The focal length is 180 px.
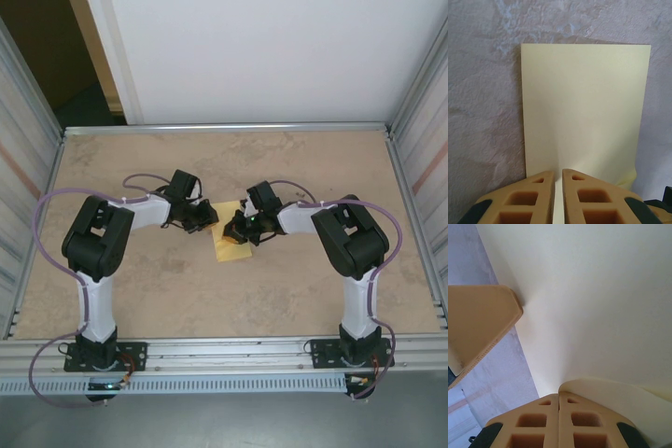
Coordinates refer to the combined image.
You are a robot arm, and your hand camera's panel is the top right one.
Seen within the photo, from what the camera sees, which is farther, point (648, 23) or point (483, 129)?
point (648, 23)

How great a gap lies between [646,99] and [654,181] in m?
0.105

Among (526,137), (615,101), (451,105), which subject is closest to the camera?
(451,105)

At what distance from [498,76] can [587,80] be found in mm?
45

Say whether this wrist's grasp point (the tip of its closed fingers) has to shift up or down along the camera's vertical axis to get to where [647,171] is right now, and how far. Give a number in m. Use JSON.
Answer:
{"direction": "down", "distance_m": 0.023}

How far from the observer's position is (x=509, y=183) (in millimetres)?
78

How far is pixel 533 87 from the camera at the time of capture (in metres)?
0.073

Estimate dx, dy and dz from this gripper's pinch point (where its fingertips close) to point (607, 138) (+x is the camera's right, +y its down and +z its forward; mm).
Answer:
(32, -17, 22)

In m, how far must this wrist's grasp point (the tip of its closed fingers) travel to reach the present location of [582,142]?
0.023

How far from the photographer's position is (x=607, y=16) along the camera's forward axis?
3.55 inches

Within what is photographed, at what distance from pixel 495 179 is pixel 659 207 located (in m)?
0.123

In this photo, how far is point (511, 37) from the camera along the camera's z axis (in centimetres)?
6.3

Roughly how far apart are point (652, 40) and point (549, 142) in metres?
0.098

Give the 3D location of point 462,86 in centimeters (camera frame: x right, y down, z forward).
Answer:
(-3.1, -0.8, 5.7)

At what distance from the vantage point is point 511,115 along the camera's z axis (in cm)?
7.1

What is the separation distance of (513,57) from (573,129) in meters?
0.047

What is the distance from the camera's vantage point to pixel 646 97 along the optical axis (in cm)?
13.7

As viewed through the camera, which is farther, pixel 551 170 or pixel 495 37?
pixel 551 170

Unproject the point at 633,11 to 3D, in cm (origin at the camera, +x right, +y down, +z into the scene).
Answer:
(4.1, -5.6, 10.2)

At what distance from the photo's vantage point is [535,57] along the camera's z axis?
7.0cm

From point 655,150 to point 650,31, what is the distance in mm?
111

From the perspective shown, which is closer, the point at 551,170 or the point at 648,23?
the point at 551,170

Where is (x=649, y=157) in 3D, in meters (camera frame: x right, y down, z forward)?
(0.082, 0.041, 0.169)

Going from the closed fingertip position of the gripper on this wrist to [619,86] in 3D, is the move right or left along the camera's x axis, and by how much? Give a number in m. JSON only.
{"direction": "right", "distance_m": 0.038}

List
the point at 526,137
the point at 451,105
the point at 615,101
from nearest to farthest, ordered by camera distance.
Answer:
the point at 451,105
the point at 526,137
the point at 615,101

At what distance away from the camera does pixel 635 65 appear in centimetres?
11.6

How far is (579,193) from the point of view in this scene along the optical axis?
70mm
